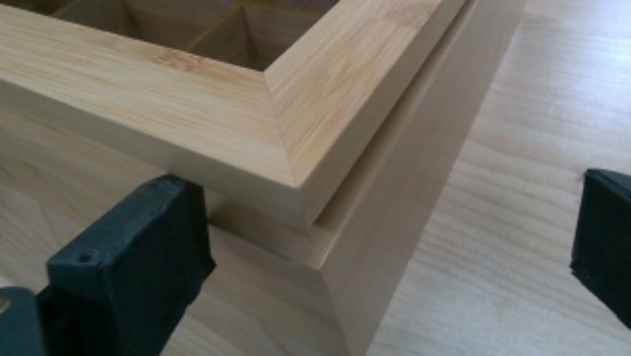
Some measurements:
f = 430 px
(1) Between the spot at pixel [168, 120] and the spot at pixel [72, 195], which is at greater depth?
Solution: The spot at pixel [72, 195]
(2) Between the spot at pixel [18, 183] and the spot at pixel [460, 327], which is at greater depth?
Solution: The spot at pixel [18, 183]
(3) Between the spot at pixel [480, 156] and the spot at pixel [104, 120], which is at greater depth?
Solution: The spot at pixel [480, 156]
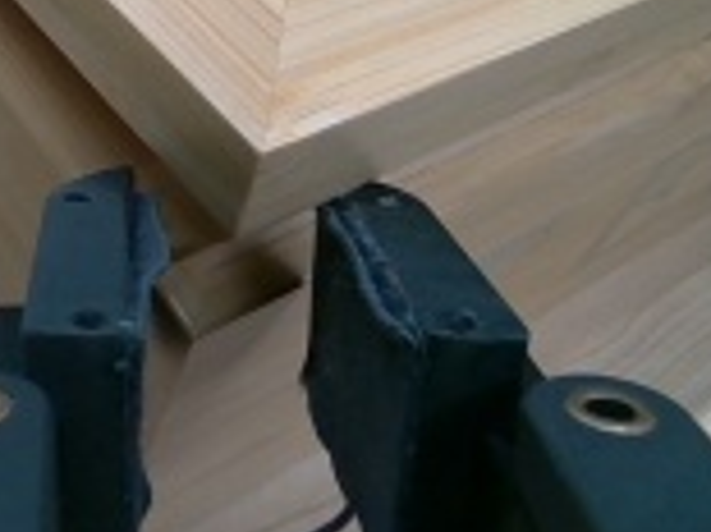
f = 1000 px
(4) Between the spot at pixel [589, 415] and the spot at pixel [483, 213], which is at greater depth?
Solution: The spot at pixel [483, 213]
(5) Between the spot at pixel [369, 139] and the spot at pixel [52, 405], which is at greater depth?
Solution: The spot at pixel [369, 139]
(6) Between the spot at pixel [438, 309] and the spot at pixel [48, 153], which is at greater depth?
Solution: The spot at pixel [48, 153]
